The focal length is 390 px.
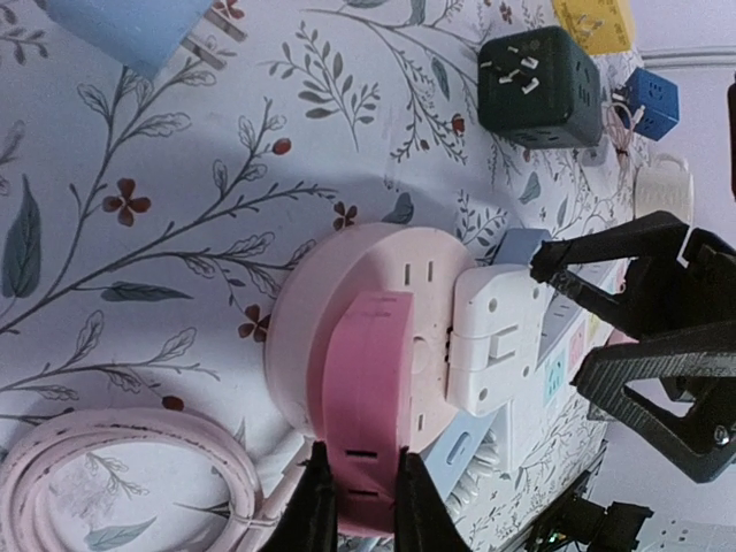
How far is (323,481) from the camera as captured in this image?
0.246 feet

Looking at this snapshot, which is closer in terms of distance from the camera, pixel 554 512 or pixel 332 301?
pixel 332 301

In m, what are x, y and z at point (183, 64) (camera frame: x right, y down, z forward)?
(-0.059, -0.067, 0.106)

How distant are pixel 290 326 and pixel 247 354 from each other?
2.2cm

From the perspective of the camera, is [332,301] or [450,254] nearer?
[332,301]

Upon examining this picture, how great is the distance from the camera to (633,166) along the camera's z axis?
449mm

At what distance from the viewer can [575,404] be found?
1.294 ft

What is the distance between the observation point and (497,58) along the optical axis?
185 mm

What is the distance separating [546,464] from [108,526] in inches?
16.51

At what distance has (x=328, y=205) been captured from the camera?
15.0 cm

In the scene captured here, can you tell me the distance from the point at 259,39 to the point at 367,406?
125 millimetres

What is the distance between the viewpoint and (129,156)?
0.102 meters

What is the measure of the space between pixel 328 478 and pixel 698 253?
0.193 metres

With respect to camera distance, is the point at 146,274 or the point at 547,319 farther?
the point at 547,319

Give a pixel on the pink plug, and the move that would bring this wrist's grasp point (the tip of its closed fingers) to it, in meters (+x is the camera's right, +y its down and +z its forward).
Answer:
(366,415), offset (0.000, -0.021, -0.015)

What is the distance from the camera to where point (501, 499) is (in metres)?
0.307

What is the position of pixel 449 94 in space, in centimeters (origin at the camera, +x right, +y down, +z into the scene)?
(4.4, -9.1, 18.7)

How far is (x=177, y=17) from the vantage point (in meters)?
0.080
